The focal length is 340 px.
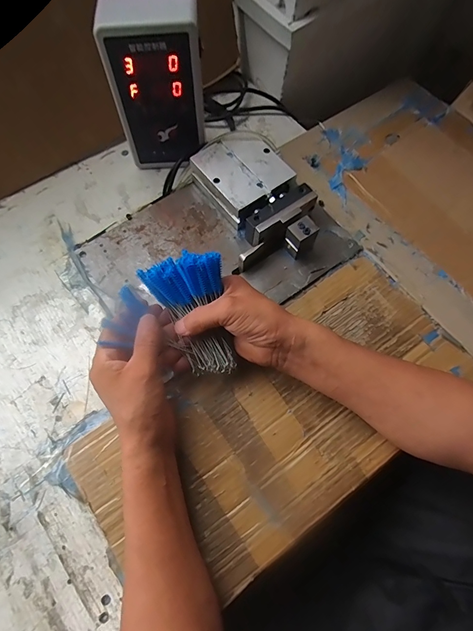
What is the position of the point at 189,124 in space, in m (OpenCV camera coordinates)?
(-0.065, -0.250, 0.468)

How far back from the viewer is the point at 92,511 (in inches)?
12.97

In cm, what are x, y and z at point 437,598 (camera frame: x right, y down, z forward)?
(21.7, 30.9, 35.2)

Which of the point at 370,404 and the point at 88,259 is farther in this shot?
the point at 88,259

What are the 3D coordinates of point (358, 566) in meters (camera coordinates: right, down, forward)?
(0.157, 0.328, 0.420)

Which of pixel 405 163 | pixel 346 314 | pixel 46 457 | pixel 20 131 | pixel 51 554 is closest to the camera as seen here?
pixel 51 554

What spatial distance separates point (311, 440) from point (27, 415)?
1.082ft

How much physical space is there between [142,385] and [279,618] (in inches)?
13.04

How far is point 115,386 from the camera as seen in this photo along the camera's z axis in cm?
30.3

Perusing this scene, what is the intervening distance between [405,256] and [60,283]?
46.2 cm

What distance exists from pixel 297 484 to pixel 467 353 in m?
0.258

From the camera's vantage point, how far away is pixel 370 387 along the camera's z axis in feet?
1.087

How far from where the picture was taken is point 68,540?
32.1 centimetres

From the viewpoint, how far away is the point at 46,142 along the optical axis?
501 mm

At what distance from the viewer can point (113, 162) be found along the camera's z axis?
0.534 metres

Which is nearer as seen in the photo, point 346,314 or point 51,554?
point 51,554

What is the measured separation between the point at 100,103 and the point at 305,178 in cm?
32.2

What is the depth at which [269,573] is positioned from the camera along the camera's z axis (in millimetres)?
408

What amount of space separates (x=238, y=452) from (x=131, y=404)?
0.138 meters

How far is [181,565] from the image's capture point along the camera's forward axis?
27.3 cm

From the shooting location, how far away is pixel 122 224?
0.472 m

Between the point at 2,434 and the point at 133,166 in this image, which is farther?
the point at 133,166

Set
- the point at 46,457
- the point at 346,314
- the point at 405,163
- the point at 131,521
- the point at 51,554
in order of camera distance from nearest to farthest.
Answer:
the point at 131,521
the point at 51,554
the point at 46,457
the point at 346,314
the point at 405,163
